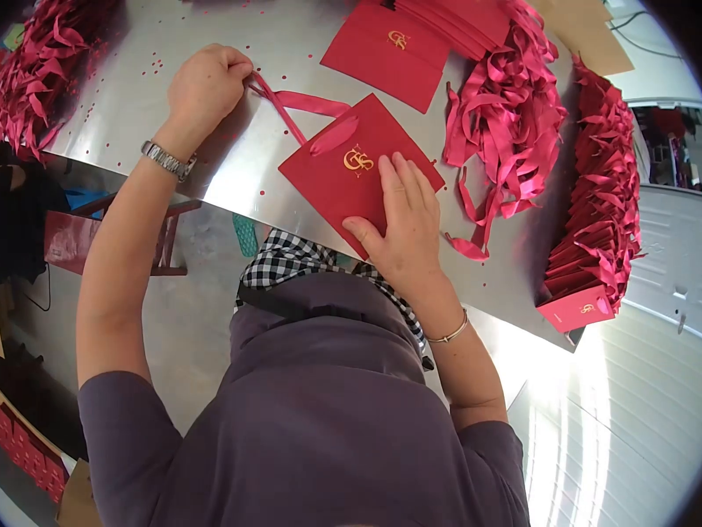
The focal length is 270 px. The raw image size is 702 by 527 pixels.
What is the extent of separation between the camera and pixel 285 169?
0.26 metres

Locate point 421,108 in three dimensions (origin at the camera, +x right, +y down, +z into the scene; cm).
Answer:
(8.9, -19.1, 28.3)

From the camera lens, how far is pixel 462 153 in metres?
0.30

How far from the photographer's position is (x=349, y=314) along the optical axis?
1.164 feet

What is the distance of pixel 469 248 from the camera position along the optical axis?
0.32 metres

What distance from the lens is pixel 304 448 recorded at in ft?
0.55

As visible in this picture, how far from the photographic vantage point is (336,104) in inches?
10.08

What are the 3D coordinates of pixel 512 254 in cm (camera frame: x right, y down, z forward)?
(25.5, -1.7, 36.8)

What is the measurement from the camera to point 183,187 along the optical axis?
259 mm

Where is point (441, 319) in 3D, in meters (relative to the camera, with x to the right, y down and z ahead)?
(0.098, 0.059, 0.273)

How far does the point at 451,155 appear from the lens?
0.30 metres

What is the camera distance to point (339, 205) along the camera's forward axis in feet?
0.94
